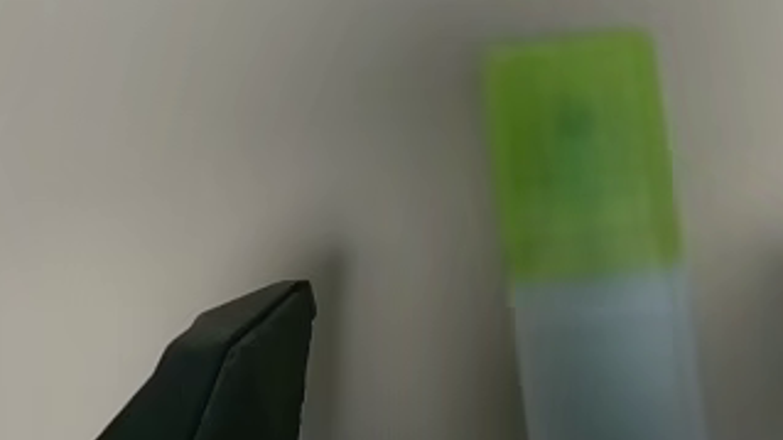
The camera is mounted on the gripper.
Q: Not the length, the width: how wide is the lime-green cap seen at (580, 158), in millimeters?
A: Close to 26 millimeters.
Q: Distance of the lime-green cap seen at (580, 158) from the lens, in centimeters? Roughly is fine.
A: About 14 centimeters from the camera.
